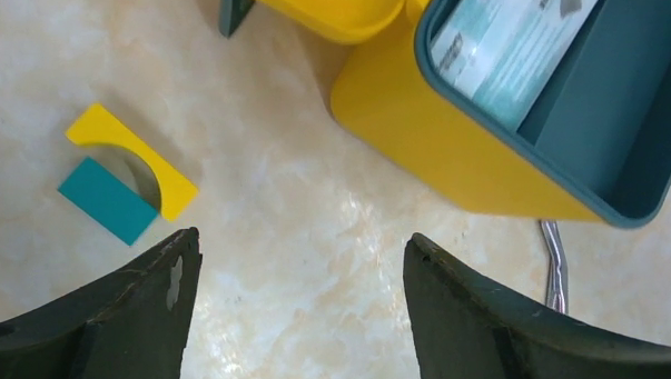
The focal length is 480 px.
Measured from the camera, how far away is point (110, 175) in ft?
0.837

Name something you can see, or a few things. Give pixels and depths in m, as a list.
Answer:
- kit (521, 28): 0.238 m

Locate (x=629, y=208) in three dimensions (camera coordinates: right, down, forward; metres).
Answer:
(0.150, 0.010, 0.259)

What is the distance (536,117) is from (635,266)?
25.7 cm

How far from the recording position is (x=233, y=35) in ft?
0.995

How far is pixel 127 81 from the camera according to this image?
0.281 metres

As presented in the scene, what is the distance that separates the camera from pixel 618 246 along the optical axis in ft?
1.365

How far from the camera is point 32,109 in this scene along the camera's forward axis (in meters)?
0.262

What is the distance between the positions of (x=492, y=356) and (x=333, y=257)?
0.804 feet

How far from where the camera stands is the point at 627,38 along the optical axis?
27.9 centimetres

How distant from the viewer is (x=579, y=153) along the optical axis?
0.265 meters

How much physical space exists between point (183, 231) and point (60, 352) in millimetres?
87

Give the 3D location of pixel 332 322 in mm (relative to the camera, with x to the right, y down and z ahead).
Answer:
(-3, 89, 324)

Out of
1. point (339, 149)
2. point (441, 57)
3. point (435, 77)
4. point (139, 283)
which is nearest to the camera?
point (139, 283)

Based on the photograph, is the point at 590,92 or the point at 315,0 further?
the point at 590,92

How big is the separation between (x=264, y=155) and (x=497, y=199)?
0.147 meters

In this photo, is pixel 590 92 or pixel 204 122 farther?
pixel 204 122

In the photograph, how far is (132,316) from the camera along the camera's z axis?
88 mm
